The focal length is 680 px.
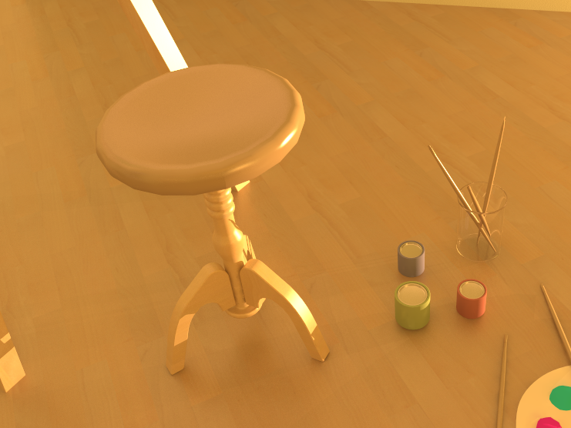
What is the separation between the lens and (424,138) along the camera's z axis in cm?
194

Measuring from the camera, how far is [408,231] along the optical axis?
1.65 m

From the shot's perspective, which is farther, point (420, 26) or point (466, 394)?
point (420, 26)

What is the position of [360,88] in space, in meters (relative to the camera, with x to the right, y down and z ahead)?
(0.24, -0.41, 2.19)

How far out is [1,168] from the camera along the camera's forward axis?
2.08 metres

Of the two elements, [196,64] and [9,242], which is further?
[196,64]

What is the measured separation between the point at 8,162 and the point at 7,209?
0.25 metres

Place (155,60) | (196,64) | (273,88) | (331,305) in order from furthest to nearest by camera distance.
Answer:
(196,64)
(155,60)
(331,305)
(273,88)

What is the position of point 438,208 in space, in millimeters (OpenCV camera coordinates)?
(383, -13, 1698)

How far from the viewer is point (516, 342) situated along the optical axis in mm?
1368

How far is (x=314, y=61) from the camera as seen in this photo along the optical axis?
92.9 inches

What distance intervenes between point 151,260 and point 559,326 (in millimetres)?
941

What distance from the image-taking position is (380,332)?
4.69 ft

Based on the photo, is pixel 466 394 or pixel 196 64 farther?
pixel 196 64

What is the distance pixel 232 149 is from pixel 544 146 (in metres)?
1.12

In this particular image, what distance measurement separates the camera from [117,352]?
1.47m

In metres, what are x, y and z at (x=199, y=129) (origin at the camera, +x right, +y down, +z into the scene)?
(-0.14, -0.14, 1.13)

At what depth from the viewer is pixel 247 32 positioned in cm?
259

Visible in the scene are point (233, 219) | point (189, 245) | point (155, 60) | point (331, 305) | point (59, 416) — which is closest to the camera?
point (233, 219)

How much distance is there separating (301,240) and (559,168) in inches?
27.7

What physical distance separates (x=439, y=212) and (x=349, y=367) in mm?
513

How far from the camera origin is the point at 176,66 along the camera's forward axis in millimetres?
1611

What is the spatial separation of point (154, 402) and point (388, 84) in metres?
1.28
